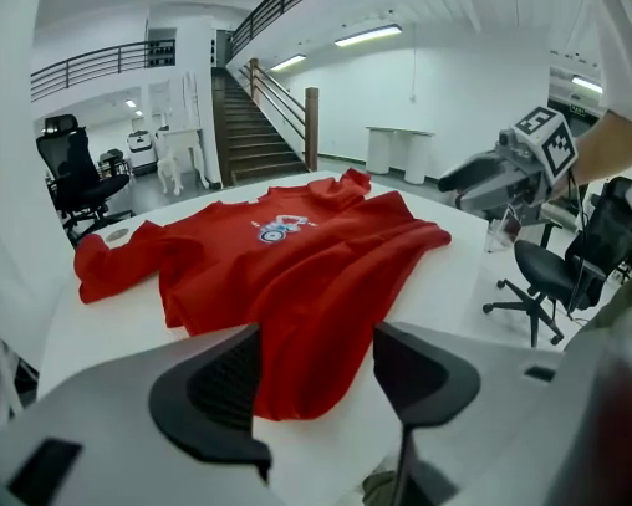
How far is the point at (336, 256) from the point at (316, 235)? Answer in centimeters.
5.7 cm

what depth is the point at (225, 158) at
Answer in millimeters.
1946 mm

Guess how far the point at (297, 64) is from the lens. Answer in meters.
3.302 m

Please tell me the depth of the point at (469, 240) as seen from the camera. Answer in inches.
12.0 in

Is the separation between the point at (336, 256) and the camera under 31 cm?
yes

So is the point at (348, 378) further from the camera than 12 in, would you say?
no

